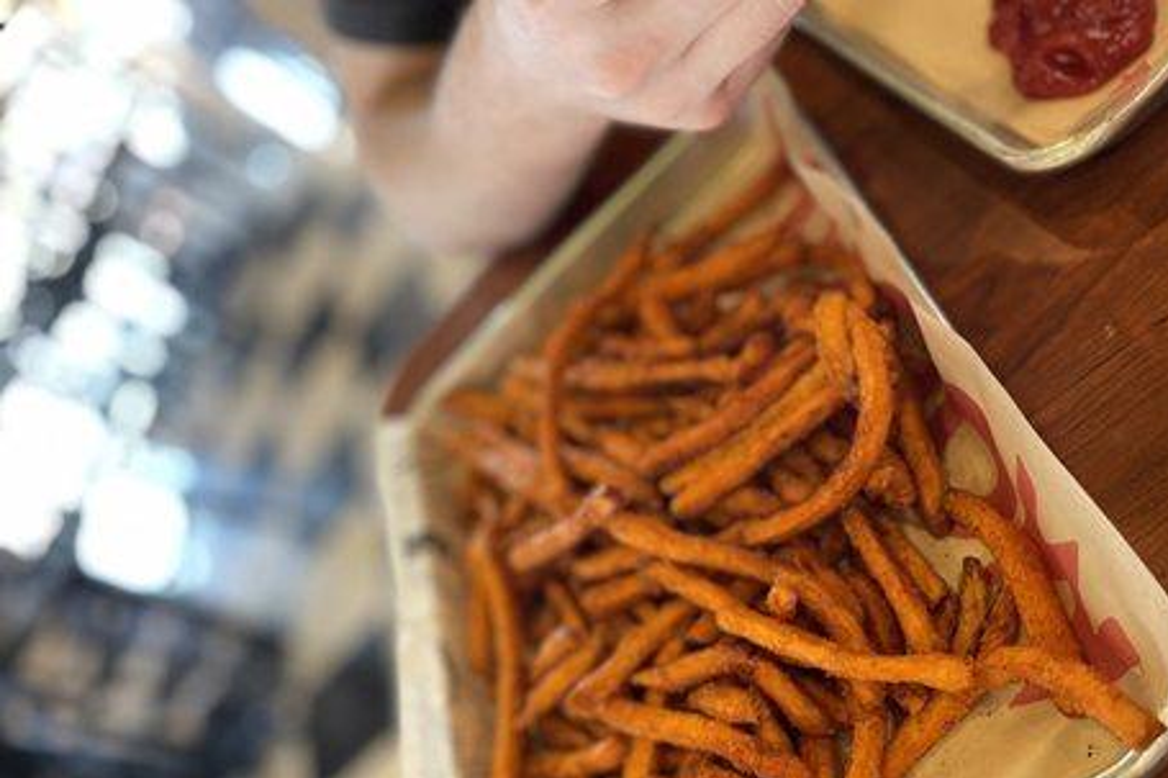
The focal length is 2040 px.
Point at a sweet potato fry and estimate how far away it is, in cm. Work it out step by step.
Position in the image: (812, 643)
Opposite edges: (648, 573), (971, 686)
Span in the image = sqrt((971 - 648)^2 + (686 - 573)^2) = 342 px
True span: about 9.0 cm
Distance from the camera = focal length * true span / span in the image = 2040 * 9.0 / 342 = 53.7 cm
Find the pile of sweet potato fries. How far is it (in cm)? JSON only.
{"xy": [730, 563], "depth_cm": 56.7}
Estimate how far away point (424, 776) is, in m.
0.630
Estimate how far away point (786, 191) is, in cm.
66.5
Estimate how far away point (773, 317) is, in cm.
61.7
